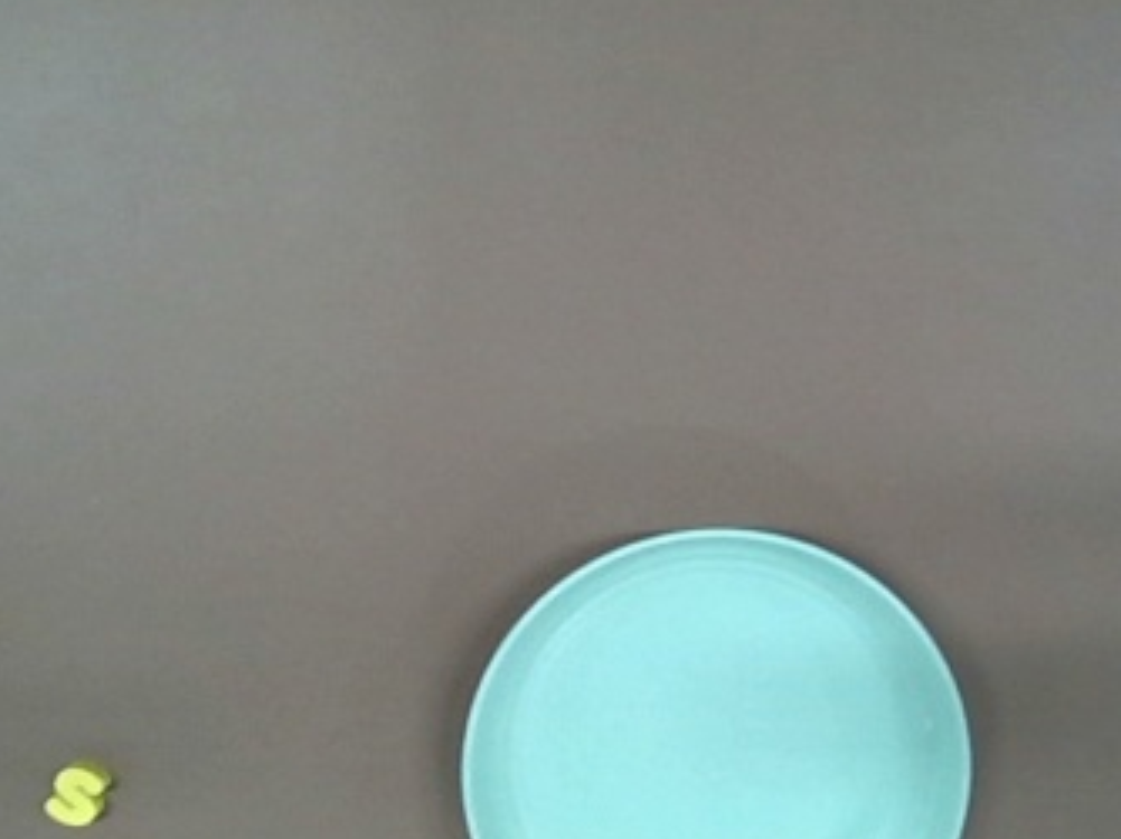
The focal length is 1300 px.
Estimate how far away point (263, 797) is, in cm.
53.0
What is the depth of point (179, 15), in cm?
48.8
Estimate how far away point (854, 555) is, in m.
0.521
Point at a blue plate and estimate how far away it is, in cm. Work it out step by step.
Location: (719, 733)
Opposite edges: (464, 771), (968, 771)
Span in pixels = 968 - 464 = 504 px
True span: about 19.8 cm
Depth = focal length * true span / span in pixels = 1300 * 19.8 / 504 = 51.1 cm
